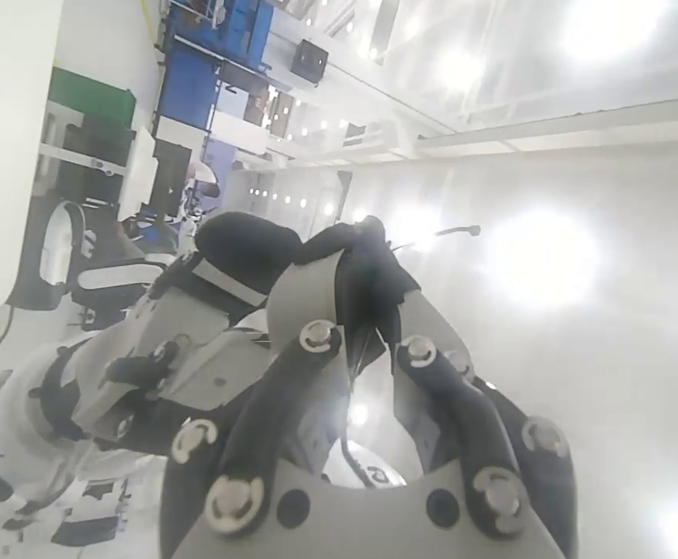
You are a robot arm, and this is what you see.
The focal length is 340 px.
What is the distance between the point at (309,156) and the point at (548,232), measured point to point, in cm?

495.1 cm

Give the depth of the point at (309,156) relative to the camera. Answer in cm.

633.3 cm

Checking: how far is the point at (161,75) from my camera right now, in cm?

492.9 cm

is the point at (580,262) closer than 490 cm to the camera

Yep

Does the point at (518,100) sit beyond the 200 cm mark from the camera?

Yep

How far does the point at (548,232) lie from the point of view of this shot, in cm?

223.2 cm

